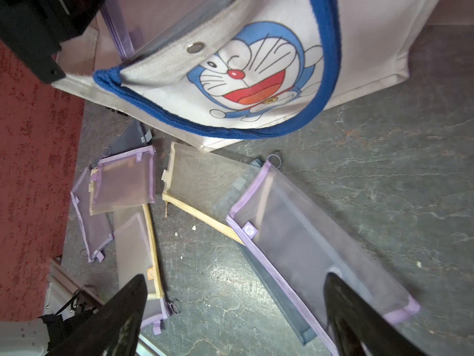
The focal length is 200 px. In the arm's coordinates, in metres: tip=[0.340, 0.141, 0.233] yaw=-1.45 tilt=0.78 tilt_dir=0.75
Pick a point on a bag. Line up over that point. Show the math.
Bag: pixel (302, 247)
Going straight down, the gripper lands at: (310, 234)
Offset right in the image ≈ -0.010 m
Offset up in the image ≈ -0.018 m
Image right, in the arm's axes = (cos(yaw), sin(yaw)) = (cos(-1.45), sin(-1.45)) = (0.121, -0.993)
Image up, in the arm's axes = (-sin(yaw), cos(yaw)) = (0.993, 0.121)
Move = offset right × image right + offset up × image up = -0.010 × (0.121, -0.993) + (-0.018) × (0.993, 0.121) = (-0.019, 0.008) m
New position = tip + move = (0.340, 0.141) + (-0.019, 0.008) = (0.321, 0.149) m
Length of the move = √((-0.019)² + 0.008²) = 0.021 m
Lined up already (within 0.02 m)? 0.021 ≥ 0.02, so no
